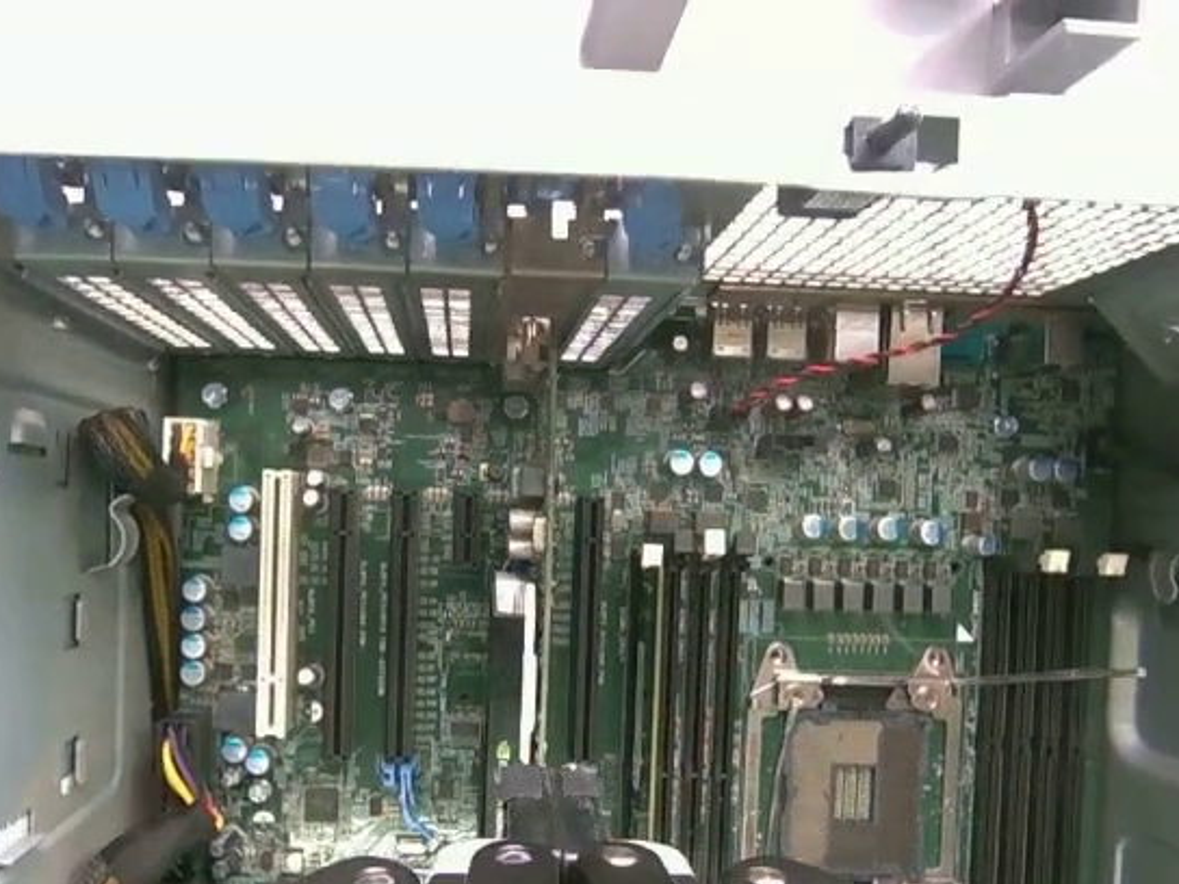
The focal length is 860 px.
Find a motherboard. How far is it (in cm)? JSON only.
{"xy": [460, 573], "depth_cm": 28.6}
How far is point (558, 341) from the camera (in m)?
0.243
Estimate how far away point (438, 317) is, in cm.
21.8
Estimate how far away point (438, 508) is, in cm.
28.6
